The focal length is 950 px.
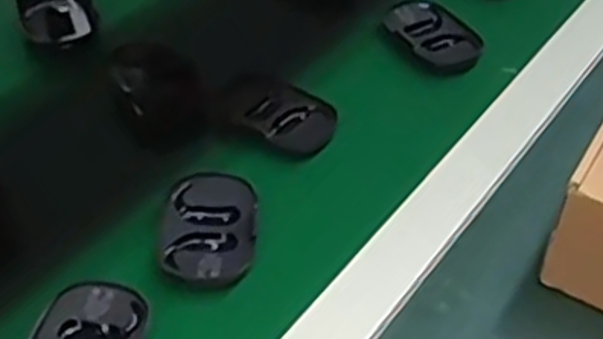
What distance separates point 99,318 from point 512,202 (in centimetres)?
27.6

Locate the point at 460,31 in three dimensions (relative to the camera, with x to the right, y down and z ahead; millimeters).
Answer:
(128, -111, 750)

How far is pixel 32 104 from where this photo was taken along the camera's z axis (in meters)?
0.732

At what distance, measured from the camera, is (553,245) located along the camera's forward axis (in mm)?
554

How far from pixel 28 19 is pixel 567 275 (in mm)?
458

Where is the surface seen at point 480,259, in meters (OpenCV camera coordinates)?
(0.112, 0.056, 0.594)

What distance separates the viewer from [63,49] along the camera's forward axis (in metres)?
0.727

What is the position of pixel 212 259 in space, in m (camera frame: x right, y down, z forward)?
(-0.053, 0.053, 0.570)

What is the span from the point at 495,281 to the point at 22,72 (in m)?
0.394

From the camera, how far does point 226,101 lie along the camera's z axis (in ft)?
2.191

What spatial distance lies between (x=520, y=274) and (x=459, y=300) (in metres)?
0.044

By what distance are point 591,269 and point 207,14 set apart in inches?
15.87

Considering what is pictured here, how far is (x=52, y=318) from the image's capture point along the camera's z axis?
0.536m

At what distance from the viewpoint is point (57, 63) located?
28.65 inches

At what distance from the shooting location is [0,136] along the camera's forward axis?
2.424ft

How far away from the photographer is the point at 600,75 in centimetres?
74.5

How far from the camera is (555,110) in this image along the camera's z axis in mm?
780
